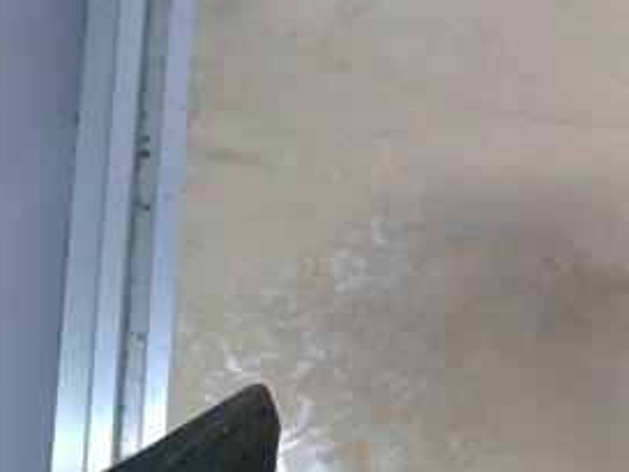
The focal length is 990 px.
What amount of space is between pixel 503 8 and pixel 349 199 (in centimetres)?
9.9

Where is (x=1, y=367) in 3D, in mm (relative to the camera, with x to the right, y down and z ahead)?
(-102, 44, 366)

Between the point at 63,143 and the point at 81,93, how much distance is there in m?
0.023

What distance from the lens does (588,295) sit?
372mm

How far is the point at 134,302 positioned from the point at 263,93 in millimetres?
93

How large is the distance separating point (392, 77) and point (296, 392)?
0.125m

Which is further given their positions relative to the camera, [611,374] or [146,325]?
[146,325]

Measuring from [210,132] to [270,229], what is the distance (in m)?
0.043

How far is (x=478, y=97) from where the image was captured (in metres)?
0.386

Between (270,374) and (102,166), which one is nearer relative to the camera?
(270,374)

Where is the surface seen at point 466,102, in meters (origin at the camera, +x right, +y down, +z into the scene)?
(0.060, -0.052, 0.386)

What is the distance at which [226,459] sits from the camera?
0.127 m

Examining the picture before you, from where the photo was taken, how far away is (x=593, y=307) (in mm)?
372

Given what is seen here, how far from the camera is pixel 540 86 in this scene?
38.5cm

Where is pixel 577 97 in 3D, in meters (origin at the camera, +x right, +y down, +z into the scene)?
(0.104, -0.055, 0.383)

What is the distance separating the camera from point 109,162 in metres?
0.414

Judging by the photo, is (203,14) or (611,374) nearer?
(611,374)

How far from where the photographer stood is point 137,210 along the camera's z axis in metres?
0.406

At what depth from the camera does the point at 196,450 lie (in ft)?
0.389

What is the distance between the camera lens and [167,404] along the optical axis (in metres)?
0.379

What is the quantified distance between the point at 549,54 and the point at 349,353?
0.141 meters
